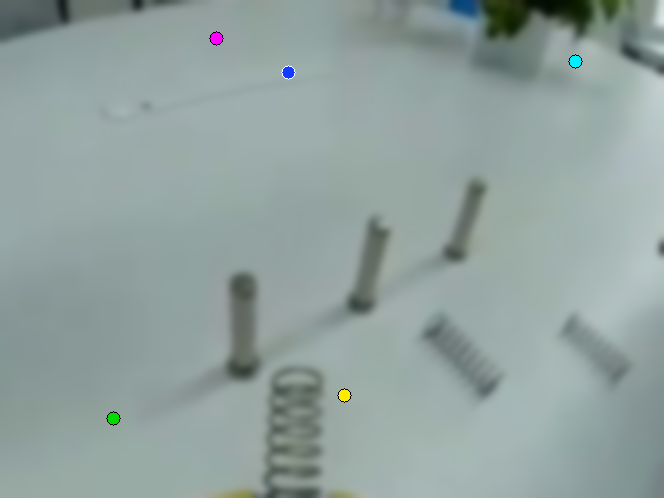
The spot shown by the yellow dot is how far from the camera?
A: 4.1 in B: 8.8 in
B
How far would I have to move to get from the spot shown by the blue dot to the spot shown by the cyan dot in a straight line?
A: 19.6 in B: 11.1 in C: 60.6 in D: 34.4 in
D
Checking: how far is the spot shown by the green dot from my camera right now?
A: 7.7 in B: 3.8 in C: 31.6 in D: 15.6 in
A
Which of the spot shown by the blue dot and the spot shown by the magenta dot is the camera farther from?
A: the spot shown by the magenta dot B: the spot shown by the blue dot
A
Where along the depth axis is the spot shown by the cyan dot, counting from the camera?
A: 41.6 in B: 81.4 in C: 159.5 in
A
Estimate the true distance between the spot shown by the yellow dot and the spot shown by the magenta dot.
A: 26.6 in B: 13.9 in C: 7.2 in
A
